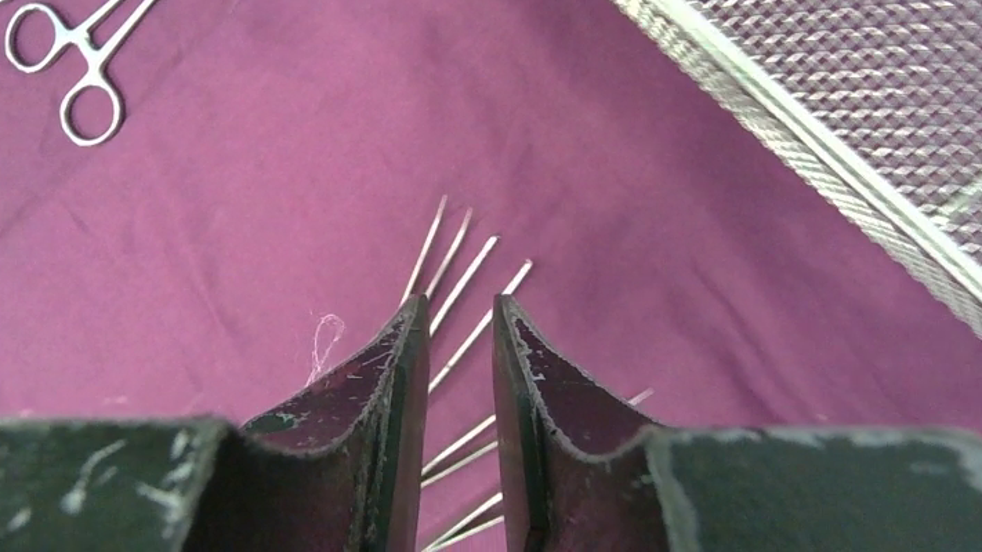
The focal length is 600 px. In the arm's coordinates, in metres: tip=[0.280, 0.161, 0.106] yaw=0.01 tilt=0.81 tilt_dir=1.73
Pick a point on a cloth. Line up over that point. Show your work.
Cloth: pixel (384, 58)
Where the gripper would land: (499, 260)
Offset right in the picture ~ -0.047 m
Offset up in the picture ~ 0.080 m
Picture right, in the arm's axes = (cos(yaw), sin(yaw)) = (cos(0.01), sin(0.01)) = (1.000, 0.010)
Picture up, in the arm's axes = (-sin(yaw), cos(yaw)) = (-0.010, 1.000)
Move = offset right * picture right + offset up * picture up = -0.047 * (1.000, 0.010) + 0.080 * (-0.010, 1.000) = (-0.048, 0.080) m
Target = tip + move = (0.280, 0.161) + (-0.048, 0.080) = (0.232, 0.241) m
Length of the move = sqrt((-0.048)**2 + 0.080**2) = 0.093 m
Lined up already (within 0.02 m)? 0.093 >= 0.02, so no
